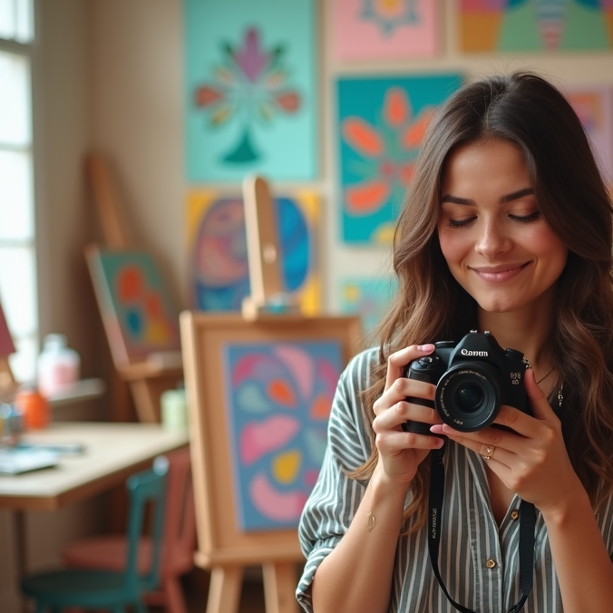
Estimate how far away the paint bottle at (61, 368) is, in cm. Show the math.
Opposite edges: (53, 333), (53, 395)
Physical size ≈ 22.5 cm
Size in pixels = 395 − 333 = 62 px
Focal length ≈ 1050 px
Depth = focal length × physical size / size in pixels = 1050 × 22.5 / 62 = 381.0 cm
